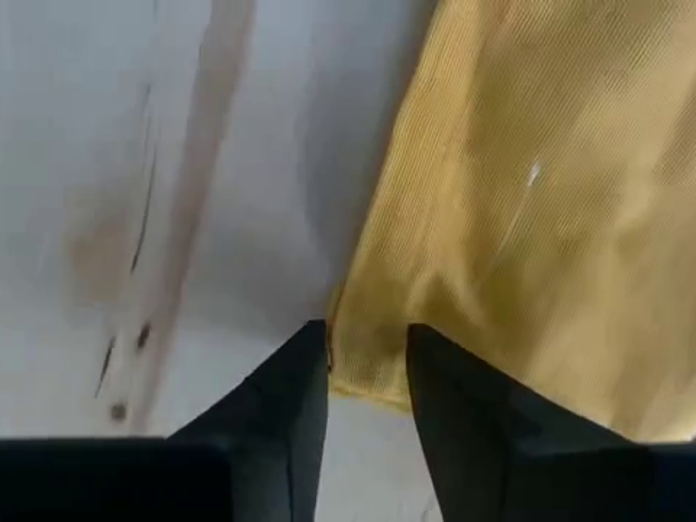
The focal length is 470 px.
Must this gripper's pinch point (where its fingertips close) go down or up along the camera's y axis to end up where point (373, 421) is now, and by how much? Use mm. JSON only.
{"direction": "down", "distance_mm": 23}

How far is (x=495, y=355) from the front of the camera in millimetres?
106

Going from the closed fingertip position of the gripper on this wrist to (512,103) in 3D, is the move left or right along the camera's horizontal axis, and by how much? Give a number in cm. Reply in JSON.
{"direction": "right", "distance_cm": 2.6}

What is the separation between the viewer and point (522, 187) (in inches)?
3.82

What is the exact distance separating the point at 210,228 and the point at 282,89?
0.03 meters

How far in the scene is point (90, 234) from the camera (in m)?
0.10

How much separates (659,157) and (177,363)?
0.376ft

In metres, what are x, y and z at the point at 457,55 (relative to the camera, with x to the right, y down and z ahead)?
(0.021, -0.040, 0.092)

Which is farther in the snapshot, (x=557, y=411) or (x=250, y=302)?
(x=250, y=302)

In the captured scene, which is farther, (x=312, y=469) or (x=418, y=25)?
(x=418, y=25)

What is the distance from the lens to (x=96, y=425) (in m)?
0.11

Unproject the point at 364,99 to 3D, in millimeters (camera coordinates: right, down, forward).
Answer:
(3, -35, 104)

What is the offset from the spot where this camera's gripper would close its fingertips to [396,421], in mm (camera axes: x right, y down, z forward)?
(7, 23, 15)

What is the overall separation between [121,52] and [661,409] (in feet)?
0.46

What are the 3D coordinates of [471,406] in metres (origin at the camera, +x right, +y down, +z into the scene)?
(0.018, 0.022, 0.071)

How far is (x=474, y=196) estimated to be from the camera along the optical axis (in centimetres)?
9.8

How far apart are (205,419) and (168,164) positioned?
0.06 meters

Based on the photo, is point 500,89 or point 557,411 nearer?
point 557,411

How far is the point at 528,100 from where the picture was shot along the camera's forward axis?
0.305ft

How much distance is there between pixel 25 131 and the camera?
95 mm

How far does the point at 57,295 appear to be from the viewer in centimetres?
10.3

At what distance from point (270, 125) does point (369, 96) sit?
23 mm

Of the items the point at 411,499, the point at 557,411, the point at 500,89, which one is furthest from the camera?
the point at 411,499

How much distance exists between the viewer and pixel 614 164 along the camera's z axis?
9.7 cm

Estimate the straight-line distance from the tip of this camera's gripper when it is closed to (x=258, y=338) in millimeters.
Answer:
28

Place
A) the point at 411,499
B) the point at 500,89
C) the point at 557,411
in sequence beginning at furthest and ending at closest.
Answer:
the point at 411,499, the point at 500,89, the point at 557,411

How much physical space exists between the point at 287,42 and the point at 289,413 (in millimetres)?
75
